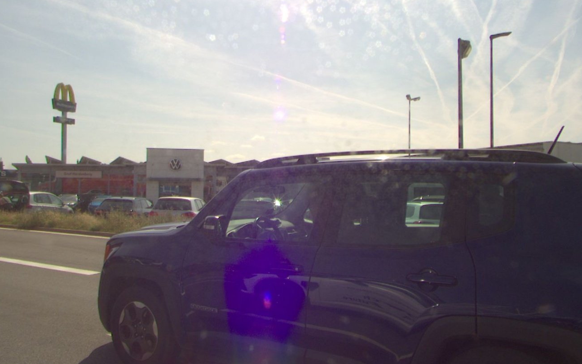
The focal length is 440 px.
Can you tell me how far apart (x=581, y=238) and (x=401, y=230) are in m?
0.89

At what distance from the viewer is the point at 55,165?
35302 millimetres

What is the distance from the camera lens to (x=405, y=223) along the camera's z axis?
2582 mm

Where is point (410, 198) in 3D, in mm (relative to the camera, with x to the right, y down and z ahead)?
(640, 87, 2404)

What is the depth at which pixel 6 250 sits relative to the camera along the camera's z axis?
382 inches

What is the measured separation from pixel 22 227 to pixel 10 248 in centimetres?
476

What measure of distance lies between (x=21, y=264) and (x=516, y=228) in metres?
8.37

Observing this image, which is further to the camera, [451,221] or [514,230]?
[451,221]

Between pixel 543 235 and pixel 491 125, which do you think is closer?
pixel 543 235

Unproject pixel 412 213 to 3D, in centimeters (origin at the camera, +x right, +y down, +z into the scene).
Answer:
(70, 17, 259)

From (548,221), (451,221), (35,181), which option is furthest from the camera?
(35,181)

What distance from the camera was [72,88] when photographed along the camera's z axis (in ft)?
170

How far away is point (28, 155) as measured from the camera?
37.5 m

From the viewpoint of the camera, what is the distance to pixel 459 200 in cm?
242

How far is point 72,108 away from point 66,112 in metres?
1.00

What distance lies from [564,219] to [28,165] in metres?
39.9

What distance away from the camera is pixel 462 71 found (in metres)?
8.59

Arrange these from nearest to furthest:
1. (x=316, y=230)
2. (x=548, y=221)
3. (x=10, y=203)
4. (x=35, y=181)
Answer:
1. (x=548, y=221)
2. (x=316, y=230)
3. (x=10, y=203)
4. (x=35, y=181)

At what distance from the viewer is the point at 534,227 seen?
87.6 inches

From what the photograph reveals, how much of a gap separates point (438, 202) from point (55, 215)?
15059mm

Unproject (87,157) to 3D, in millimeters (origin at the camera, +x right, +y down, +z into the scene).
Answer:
(-16932, -1941, 35847)

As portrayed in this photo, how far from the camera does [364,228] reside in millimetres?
3497

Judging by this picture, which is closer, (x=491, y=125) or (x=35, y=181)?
(x=491, y=125)
